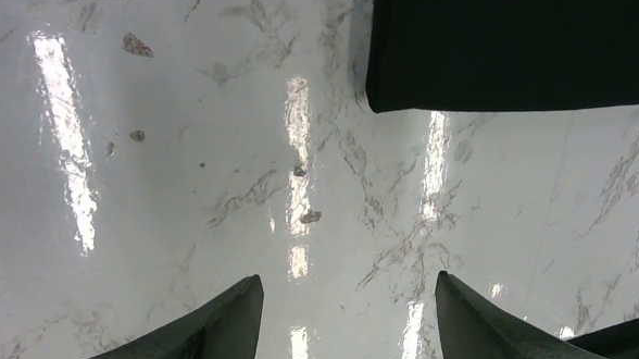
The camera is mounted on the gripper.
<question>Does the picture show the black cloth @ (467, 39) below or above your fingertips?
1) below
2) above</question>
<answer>2</answer>
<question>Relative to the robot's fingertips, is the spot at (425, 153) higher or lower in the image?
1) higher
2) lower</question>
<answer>1</answer>
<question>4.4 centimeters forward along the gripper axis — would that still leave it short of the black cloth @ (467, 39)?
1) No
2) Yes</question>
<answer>2</answer>
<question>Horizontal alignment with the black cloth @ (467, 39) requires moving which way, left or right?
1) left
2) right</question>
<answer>2</answer>
